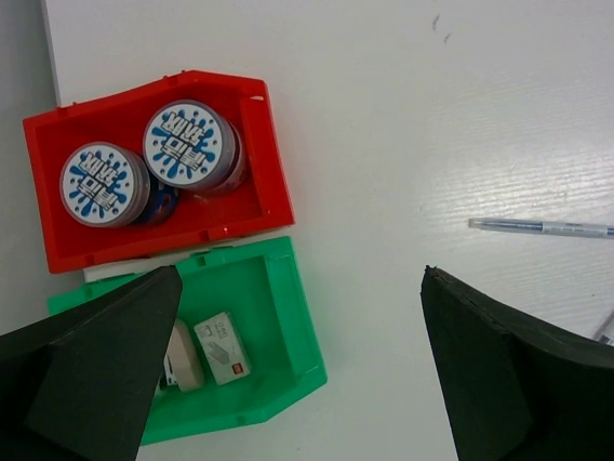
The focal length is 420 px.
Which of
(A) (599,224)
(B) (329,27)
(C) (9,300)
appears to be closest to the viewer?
(A) (599,224)

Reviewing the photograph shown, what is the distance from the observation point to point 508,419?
83 mm

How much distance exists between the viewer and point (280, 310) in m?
0.317

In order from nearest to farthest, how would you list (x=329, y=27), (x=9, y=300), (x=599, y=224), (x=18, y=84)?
1. (x=599, y=224)
2. (x=329, y=27)
3. (x=9, y=300)
4. (x=18, y=84)

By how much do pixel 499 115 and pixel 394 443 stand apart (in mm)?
283

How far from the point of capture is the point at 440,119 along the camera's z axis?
0.347 meters

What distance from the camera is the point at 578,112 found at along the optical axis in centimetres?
33.1

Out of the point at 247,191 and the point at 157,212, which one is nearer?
the point at 157,212

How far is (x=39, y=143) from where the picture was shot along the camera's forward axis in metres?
0.314

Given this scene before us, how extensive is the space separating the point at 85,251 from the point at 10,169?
0.181 meters

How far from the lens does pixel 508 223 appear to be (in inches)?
13.29

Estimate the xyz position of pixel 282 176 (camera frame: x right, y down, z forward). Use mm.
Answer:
(-19, -42, 333)

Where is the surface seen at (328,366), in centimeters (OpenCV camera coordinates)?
(1.8, 11.4, 35.8)

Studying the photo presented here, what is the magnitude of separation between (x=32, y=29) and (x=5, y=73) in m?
0.069

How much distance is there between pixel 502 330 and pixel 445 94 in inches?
11.85

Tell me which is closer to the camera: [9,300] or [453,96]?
[453,96]

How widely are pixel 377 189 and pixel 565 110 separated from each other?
16.3 cm

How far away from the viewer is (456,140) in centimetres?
34.4

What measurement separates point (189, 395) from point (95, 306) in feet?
0.904

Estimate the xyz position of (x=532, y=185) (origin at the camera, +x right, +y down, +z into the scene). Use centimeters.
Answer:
(18.2, -3.6, 33.5)

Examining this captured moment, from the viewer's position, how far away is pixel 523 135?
337 mm

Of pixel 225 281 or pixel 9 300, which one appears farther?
pixel 9 300

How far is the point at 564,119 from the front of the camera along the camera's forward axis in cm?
33.2
